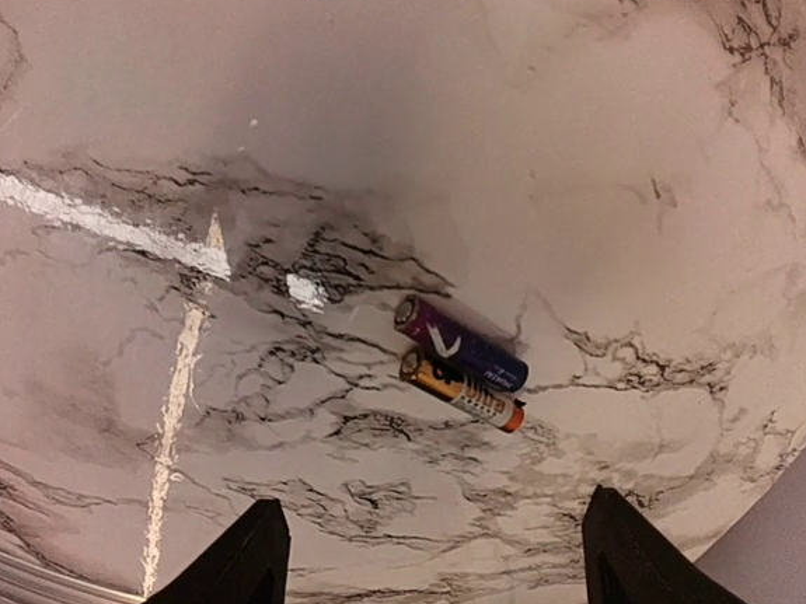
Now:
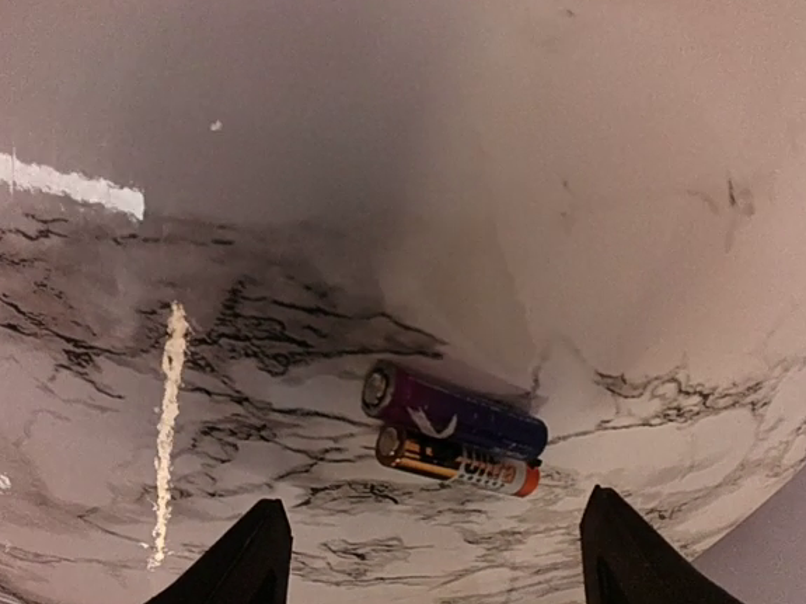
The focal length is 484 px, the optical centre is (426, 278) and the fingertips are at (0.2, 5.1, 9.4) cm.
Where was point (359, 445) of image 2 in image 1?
[386, 373]
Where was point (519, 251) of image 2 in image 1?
[503, 220]
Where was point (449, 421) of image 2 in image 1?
[455, 340]
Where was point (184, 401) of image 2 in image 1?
[262, 322]
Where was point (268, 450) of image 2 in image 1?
[317, 373]
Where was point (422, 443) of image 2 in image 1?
[434, 365]
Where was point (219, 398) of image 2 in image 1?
[289, 320]
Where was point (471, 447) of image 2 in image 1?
[470, 374]
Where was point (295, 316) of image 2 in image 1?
[354, 255]
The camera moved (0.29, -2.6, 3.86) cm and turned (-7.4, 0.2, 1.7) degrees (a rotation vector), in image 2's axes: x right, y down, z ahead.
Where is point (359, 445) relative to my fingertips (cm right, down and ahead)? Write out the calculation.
Same point in image 1: (386, 373)
Lens distortion: small
Corrected for the turn = (386, 373) rotated by (7.4, -0.2, -1.7) degrees = (387, 311)
Disparity in y = 311 - 445 = -134 px
Pixels from centre = 311 - 278 = 33 px
Depth = (focal length × move down - pixels from centre × move ahead) / disparity = (484 × (-2.6) - 33 × 3.86) / (-134) = (-1258.4 - 127.38) / (-134) = -1385.78 / (-134) = 10.3 cm
Right of the camera = (x - centre x) × depth / focal length = (359 - 426) × 10.3 / 484 = -1.4 cm
Down from the camera = (y - centre y) × depth / focal length = (445 - 278) × 10.3 / 484 = 3.6 cm
From the fingertips = (right, down, depth) - fingertips = (-1.4, 3.6, 10.3) - (0.2, 5.1, 9.4) = (-1.6, -1.5, 0.9) cm
Between the fingers? no
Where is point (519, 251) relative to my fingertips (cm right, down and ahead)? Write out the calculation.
Same point in image 1: (503, 220)
Lens distortion: small
Corrected for the turn = (503, 220) rotated by (7.4, -0.2, -1.7) degrees = (500, 153)
Disparity in y = 153 - 251 = -98 px
Pixels from centre = 153 - 278 = -125 px
Depth = (focal length × move down - pixels from centre × move ahead) / disparity = (484 × (-2.6) - (-125) × 3.86) / (-98) = (-1258.4 - (-482.5)) / (-98) = -775.9 / (-98) = 7.9 cm
Right of the camera = (x - centre x) × depth / focal length = (519 - 426) × 7.9 / 484 = 1.5 cm
Down from the camera = (y - centre y) × depth / focal length = (251 - 278) × 7.9 / 484 = -0.4 cm
From the fingertips = (right, down, depth) - fingertips = (1.5, -0.4, 7.9) - (0.2, 5.1, 9.4) = (1.3, -5.5, -1.5) cm
Between the fingers? no
